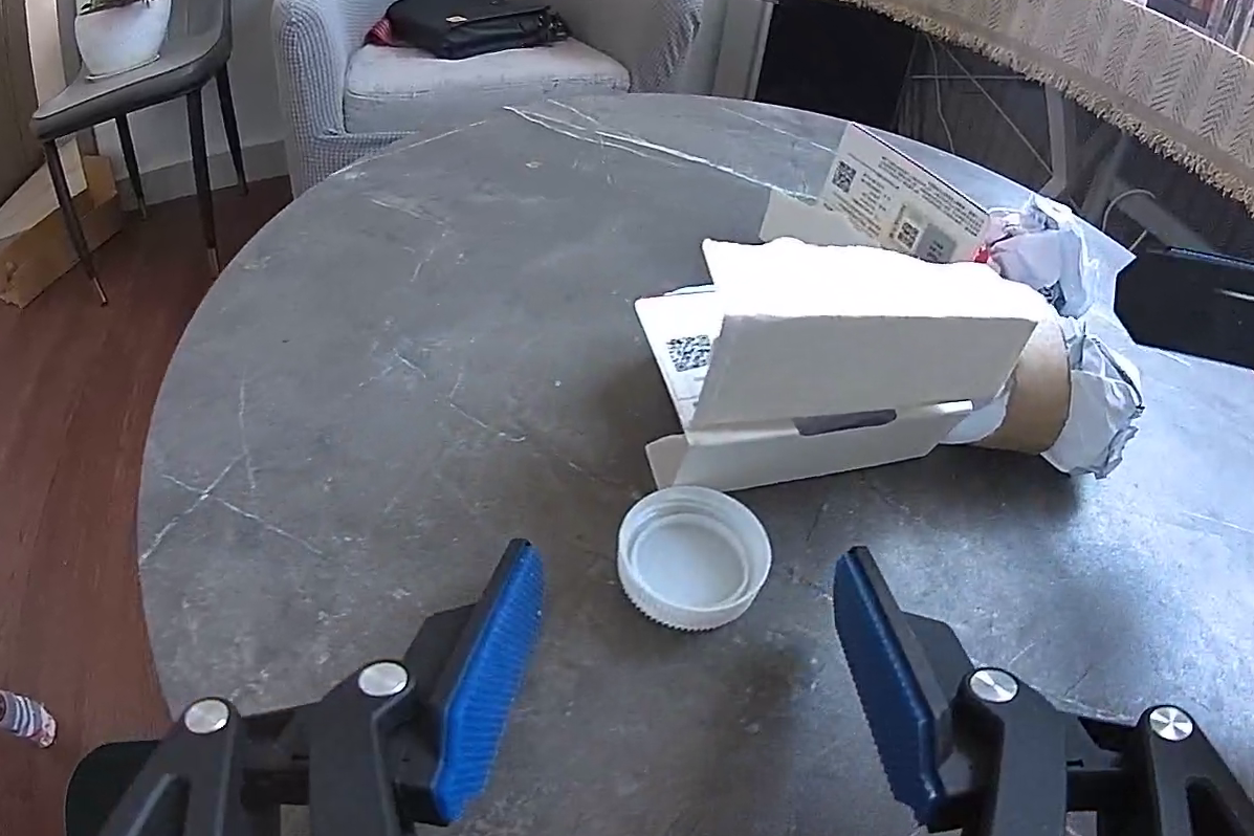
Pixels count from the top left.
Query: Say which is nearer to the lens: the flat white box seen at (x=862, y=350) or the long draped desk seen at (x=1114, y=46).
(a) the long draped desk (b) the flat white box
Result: (b) the flat white box
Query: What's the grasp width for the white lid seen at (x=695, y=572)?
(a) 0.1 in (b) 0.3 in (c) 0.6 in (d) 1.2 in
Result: (d) 1.2 in
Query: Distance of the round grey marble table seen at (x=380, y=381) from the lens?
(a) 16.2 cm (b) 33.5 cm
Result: (a) 16.2 cm
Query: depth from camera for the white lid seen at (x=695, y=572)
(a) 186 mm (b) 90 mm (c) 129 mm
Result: (c) 129 mm
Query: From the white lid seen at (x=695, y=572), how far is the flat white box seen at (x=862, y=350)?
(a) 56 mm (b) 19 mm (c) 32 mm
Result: (a) 56 mm
